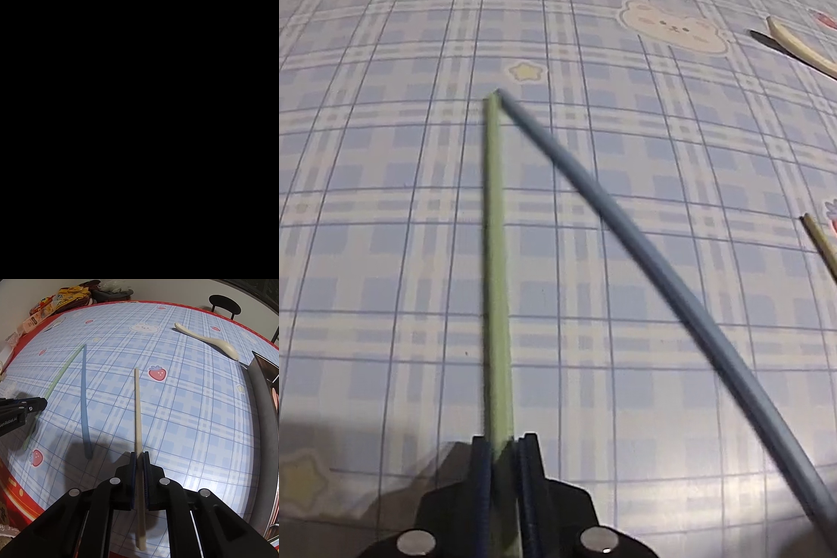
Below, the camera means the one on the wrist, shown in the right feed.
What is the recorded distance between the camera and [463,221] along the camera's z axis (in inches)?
6.23

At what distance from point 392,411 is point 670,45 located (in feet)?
0.751

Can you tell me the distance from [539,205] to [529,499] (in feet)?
0.347

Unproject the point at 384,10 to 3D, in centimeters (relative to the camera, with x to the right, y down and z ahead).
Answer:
(-9.3, -15.8, 22.4)

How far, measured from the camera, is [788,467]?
5.17 inches

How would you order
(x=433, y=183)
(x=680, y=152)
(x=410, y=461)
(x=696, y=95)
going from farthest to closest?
(x=696, y=95)
(x=680, y=152)
(x=433, y=183)
(x=410, y=461)

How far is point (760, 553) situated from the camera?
117 mm

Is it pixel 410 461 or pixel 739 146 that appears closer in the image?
pixel 410 461

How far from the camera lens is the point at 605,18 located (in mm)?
237

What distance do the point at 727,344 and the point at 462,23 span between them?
0.668ft

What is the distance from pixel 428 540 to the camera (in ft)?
0.222

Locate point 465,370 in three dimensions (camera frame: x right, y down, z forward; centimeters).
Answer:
(-2.7, 2.7, 13.4)

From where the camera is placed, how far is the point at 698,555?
0.116 m

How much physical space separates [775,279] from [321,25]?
0.265 metres

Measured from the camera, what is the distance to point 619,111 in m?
0.196

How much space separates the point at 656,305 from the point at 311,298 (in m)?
0.114

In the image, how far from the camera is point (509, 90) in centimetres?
19.5

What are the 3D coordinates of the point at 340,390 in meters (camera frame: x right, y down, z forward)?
(-0.065, 0.033, 0.125)

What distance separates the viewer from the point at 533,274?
15.2 cm

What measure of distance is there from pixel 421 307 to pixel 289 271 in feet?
0.166

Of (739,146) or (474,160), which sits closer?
(474,160)

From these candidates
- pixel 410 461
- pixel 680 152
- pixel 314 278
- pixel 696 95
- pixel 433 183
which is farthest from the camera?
pixel 696 95

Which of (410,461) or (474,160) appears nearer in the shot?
(410,461)
